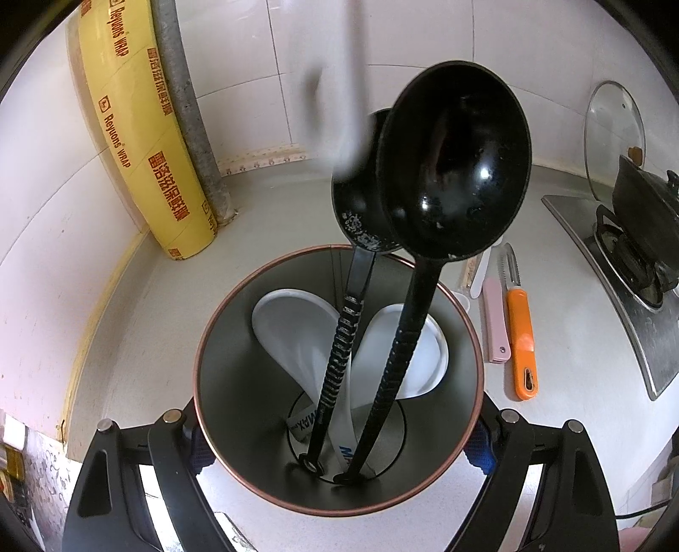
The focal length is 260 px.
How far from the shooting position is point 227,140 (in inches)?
14.00

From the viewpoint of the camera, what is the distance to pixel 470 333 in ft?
0.288

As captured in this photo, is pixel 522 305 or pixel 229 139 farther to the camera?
pixel 229 139

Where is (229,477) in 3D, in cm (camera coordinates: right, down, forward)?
(-8.7, 14.7, 15.3)

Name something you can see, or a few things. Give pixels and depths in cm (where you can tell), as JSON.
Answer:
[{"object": "glass lid", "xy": [613, 127]}, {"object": "grey pipe", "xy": [186, 106], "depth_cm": 21.4}, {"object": "pink-handled knife", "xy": [494, 319], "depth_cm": 21.9}, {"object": "orange peeler", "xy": [520, 335], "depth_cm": 19.8}, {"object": "black pot", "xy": [645, 212]}, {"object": "yellow cling-wrap roll", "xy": [140, 140], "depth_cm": 18.1}]

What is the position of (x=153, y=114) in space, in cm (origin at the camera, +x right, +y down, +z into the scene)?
(-19.8, -18.9, 17.5)

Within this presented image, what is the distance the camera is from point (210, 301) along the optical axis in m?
0.266

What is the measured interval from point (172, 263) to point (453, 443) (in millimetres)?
377

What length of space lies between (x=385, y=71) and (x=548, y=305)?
38.6 centimetres

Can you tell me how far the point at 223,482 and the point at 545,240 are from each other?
1.565 feet

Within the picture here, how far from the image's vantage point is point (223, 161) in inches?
15.11

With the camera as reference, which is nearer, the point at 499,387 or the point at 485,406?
the point at 485,406

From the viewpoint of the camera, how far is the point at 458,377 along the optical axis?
91 mm

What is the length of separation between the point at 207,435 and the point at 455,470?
177mm

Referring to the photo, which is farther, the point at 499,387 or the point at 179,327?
the point at 179,327

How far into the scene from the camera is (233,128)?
339 millimetres

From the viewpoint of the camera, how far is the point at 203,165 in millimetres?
283

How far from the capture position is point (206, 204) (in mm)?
309
